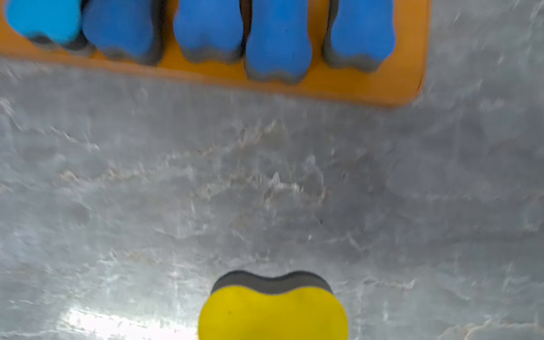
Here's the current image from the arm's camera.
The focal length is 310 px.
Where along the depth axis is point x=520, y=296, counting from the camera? around 210 mm
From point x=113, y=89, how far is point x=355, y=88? around 151 mm
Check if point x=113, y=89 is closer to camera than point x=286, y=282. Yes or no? no
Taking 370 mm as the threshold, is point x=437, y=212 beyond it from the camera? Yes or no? no
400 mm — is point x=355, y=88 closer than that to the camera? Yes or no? yes
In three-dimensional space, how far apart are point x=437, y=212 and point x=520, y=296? around 82 mm
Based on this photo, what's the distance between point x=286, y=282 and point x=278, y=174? around 122 mm
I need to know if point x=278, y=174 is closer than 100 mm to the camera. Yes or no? no
